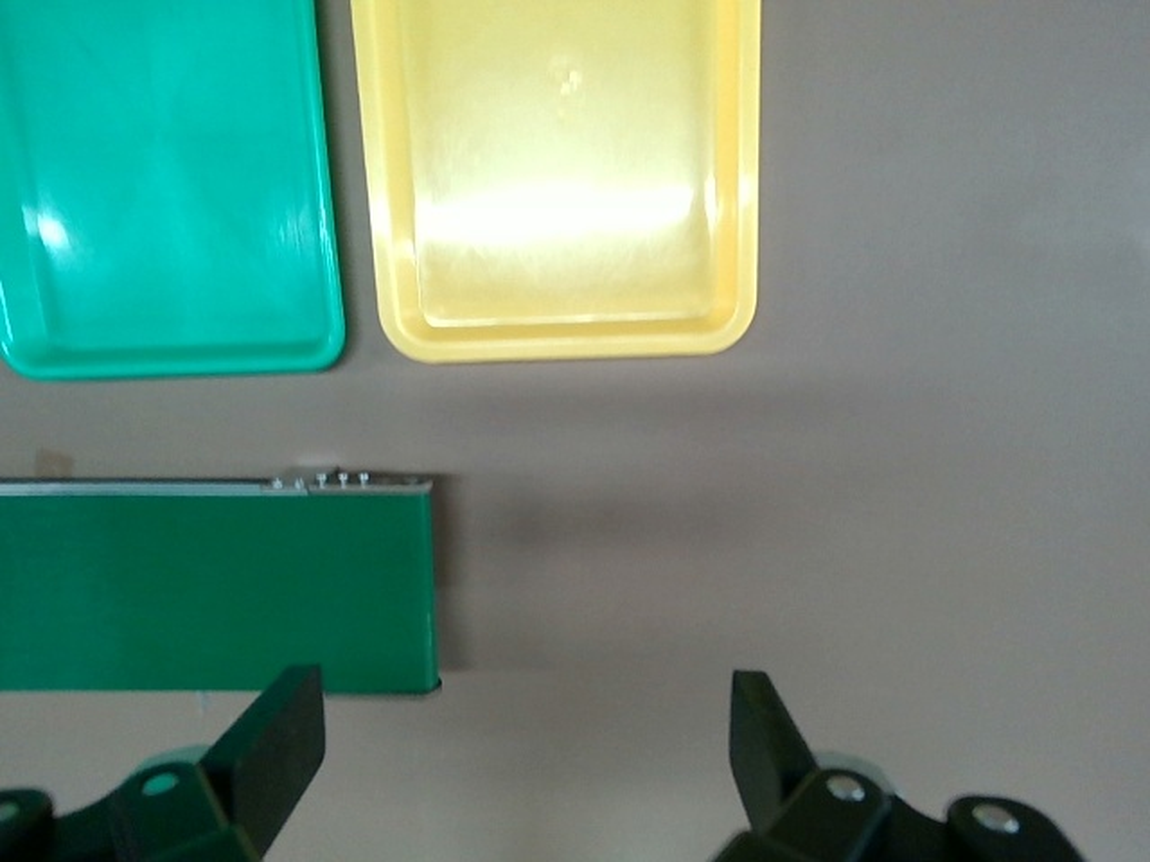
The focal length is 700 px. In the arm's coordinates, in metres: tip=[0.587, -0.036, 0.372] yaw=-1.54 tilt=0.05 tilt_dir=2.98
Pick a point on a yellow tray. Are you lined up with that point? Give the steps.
Yellow tray: at (561, 148)
Going straight down, the gripper lands at: (565, 431)
Gap right in the picture ≈ 0.000 m
Gap up in the picture ≈ 0.203 m
Picture right, in the arm's axes = (cos(yaw), sin(yaw)) = (cos(-1.54), sin(-1.54)) = (0.031, -1.000)
Picture up, in the arm's axes = (-sin(yaw), cos(yaw)) = (1.000, 0.031)
Move = gap right × picture right + gap up × picture up = 0.000 × (0.031, -1.000) + 0.203 × (1.000, 0.031) = (0.203, 0.006) m
Goal = tip + move = (0.587, -0.036) + (0.203, 0.006) = (0.790, -0.030) m
Length of the move = √(0.203² + 0.006²) = 0.203 m
Lined up (within 0.02 m)? 0.203 ≥ 0.02, so no
